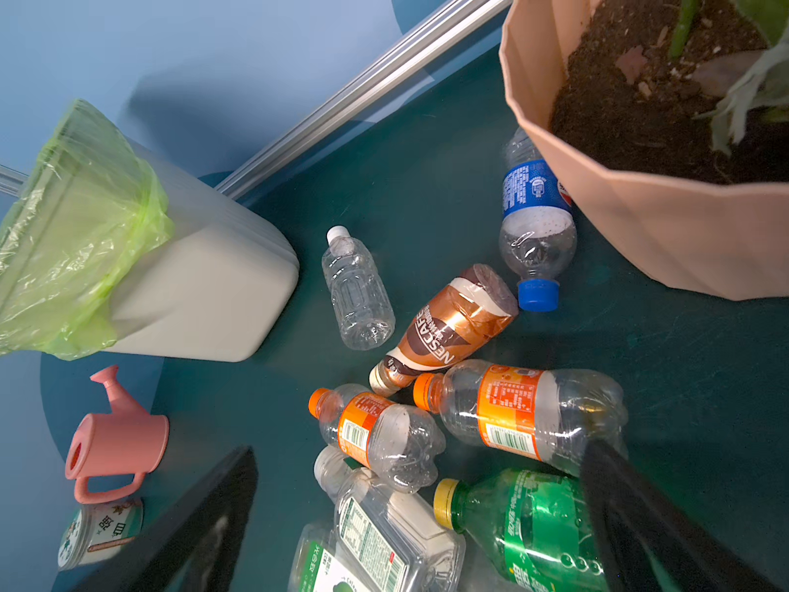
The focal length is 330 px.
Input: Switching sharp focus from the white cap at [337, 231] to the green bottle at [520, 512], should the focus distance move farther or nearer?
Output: Nearer.
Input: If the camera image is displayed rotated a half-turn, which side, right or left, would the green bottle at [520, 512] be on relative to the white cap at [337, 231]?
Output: Left.
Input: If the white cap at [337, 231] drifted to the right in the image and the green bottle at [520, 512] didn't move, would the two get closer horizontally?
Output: Yes.
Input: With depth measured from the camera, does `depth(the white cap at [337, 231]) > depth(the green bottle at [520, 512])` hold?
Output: Yes.
